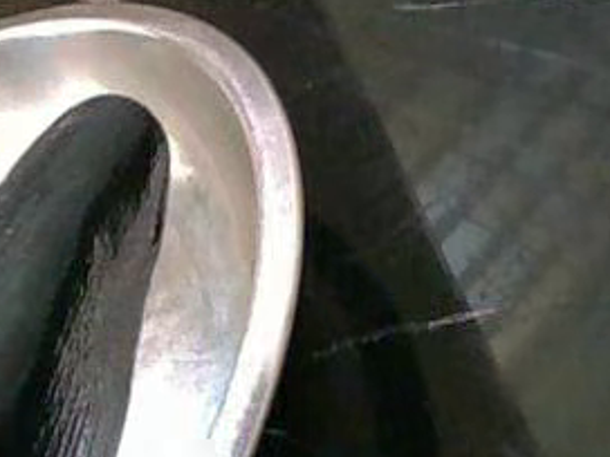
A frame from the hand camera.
distance from camera to the point at <48, 260>? Report lengths in centimeters. Return JSON.
=> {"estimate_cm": 7}
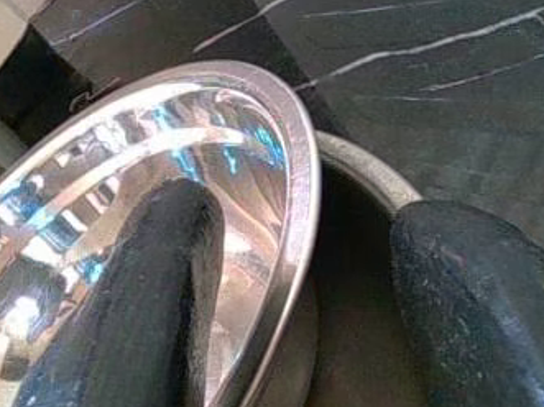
distance from camera to the point at <469, 151>? Report lengths in centimeters. Return JSON.
=> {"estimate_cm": 18}
